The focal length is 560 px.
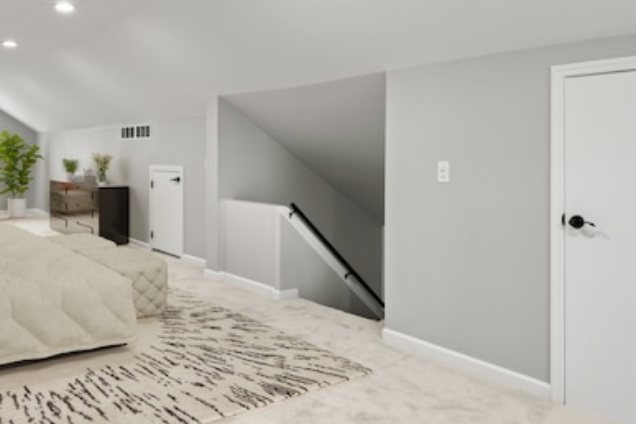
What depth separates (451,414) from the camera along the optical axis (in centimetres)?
289

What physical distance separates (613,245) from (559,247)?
244 mm

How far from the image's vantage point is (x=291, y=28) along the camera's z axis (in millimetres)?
3680

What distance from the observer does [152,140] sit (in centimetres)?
686

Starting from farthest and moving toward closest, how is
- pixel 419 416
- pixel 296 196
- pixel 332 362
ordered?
pixel 296 196 → pixel 332 362 → pixel 419 416

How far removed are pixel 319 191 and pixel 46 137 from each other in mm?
6295

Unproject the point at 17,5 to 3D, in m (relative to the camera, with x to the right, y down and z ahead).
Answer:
(-2.25, -1.54, 3.90)

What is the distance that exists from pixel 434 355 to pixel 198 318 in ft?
5.61

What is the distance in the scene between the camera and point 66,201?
7.84 metres

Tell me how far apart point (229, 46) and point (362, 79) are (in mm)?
1082

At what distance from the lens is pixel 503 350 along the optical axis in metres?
3.32

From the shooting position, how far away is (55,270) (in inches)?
132

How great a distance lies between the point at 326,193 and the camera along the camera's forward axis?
6302 mm

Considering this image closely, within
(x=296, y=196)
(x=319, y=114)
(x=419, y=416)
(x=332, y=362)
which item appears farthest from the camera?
(x=296, y=196)

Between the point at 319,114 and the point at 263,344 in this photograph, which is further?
the point at 319,114

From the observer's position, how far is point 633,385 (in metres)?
2.88

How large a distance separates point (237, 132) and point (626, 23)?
3.57m

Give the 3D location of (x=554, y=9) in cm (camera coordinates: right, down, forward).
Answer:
(110, -96, 271)

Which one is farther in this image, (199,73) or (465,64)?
(199,73)

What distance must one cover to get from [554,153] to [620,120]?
0.33 metres

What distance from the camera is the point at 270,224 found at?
4.99 m

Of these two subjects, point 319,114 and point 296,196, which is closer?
point 319,114

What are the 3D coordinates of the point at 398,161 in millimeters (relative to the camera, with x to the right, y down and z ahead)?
(516, -335, 3751)
